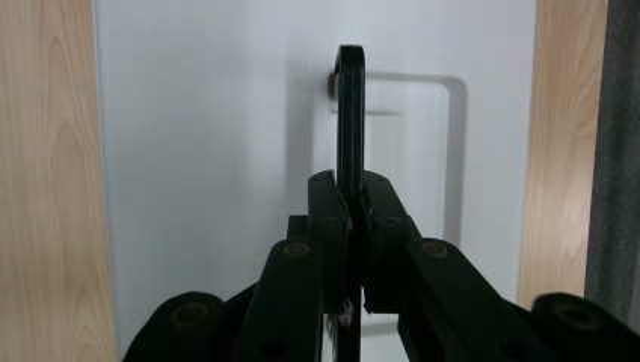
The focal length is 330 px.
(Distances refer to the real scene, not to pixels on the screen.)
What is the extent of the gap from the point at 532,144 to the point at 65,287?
41.8 cm

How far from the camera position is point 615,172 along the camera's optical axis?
3.546 feet

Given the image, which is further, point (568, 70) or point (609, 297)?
point (609, 297)

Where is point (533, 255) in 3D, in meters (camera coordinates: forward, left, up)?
(0.324, -0.213, -0.075)

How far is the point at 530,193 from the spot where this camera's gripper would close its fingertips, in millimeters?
282

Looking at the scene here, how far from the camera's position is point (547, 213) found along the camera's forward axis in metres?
0.32

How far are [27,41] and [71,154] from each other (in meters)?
0.08

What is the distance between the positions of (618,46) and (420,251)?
4.554ft

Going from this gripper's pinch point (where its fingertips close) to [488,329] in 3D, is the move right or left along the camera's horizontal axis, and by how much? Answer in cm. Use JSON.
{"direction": "right", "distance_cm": 1.8}

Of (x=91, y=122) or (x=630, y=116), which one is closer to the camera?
(x=91, y=122)

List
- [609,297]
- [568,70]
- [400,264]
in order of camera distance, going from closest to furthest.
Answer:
[400,264] → [568,70] → [609,297]

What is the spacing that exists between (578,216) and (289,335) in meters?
0.39

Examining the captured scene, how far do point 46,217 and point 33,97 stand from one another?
0.09 m

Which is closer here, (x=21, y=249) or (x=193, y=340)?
(x=193, y=340)

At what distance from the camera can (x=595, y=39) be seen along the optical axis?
31.0 cm

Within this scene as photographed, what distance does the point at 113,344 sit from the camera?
0.26m

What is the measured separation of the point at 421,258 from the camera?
7.0 centimetres

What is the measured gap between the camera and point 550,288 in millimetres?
332

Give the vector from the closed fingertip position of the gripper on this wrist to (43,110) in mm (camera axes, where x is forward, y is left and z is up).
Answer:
(122, 208, 57)

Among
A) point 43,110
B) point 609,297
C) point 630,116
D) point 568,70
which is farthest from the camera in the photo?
point 609,297

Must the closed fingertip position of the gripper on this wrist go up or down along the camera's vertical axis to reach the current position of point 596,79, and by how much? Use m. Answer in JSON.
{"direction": "up", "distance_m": 0.105}

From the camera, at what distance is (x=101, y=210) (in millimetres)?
249

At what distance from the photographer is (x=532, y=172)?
0.31 metres

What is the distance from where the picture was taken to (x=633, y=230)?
1.12 m

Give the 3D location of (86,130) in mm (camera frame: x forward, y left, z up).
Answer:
(241, 172, 37)

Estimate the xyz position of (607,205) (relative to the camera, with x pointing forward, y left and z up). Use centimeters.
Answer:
(109.1, -96.6, -8.5)

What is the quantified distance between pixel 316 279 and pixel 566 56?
0.36 metres
